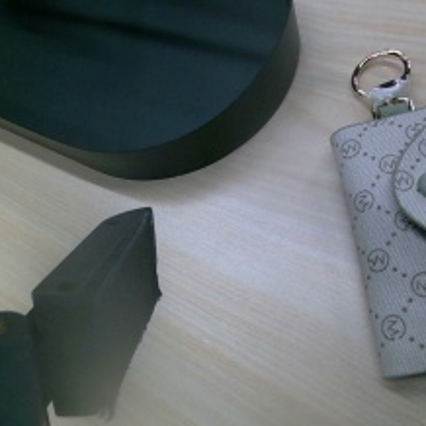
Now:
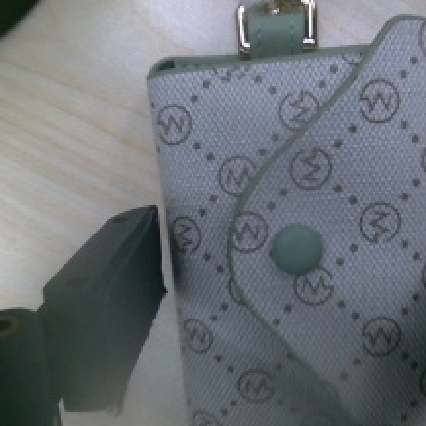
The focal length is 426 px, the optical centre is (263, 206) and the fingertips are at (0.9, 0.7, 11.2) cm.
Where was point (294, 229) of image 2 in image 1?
out of view
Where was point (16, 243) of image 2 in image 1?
[247, 251]
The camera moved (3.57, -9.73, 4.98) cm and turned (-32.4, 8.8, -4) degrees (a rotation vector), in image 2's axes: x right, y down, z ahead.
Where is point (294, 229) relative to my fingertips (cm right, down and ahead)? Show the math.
Match in image 1: out of view, so can't triangulate
Depth by eye ≈ 8.4 cm
Right of the camera = (x − centre x) × depth ÷ focal length = (294 − 263) × 8.4 ÷ 426 = 0.6 cm
Down from the camera = (y − centre y) × depth ÷ focal length = (229 − 206) × 8.4 ÷ 426 = 0.5 cm
From the fingertips = (right, down, depth) − fingertips = (0.6, 0.5, 8.4) − (0.9, 0.7, 11.2) = (-0.3, -0.2, -2.8) cm
Between the fingers? maybe
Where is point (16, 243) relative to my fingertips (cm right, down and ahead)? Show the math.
Match in image 1: (247, 251)
Lens distortion: small
With the camera's turn undone = (247, 251) rotated by (32.4, -8.8, 4) degrees = (179, -11)
Disparity in y = -11 − 243 = -254 px
Pixels from centre = -11 − 206 = -217 px
Depth = (focal length × move down − pixels from centre × move ahead) ÷ disparity = (426 × (-9.73) − (-217) × 4.98) ÷ (-254) = (-4144.98 − (-1080.66)) ÷ (-254) = -3064.32 ÷ (-254) = 12.1 cm
Right of the camera = (x − centre x) × depth ÷ focal length = (16 − 263) × 12.1 ÷ 426 = -7.0 cm
Down from the camera = (y − centre y) × depth ÷ focal length = (243 − 206) × 12.1 ÷ 426 = 1.1 cm
From the fingertips = (right, down, depth) − fingertips = (-7.0, 1.1, 12.1) − (0.9, 0.7, 11.2) = (-7.9, 0.4, 0.9) cm
Between the fingers? no
